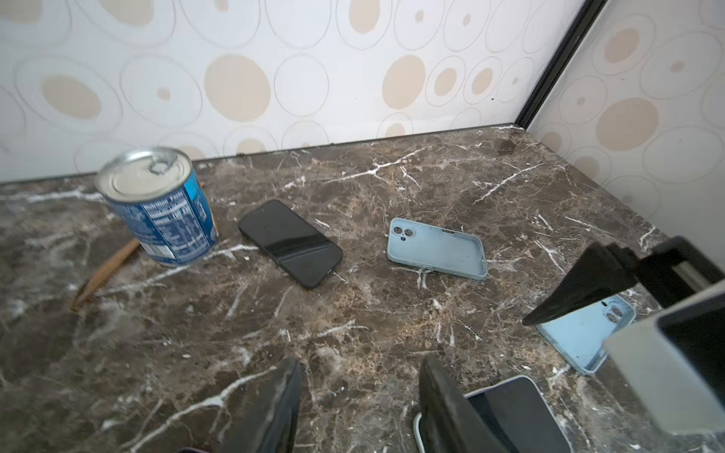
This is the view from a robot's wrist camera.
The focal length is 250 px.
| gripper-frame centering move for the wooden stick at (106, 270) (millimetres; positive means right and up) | [-303, -95] |
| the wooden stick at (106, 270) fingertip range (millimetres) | 373 |
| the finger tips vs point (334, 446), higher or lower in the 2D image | higher |
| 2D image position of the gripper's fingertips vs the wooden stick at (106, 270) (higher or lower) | lower |
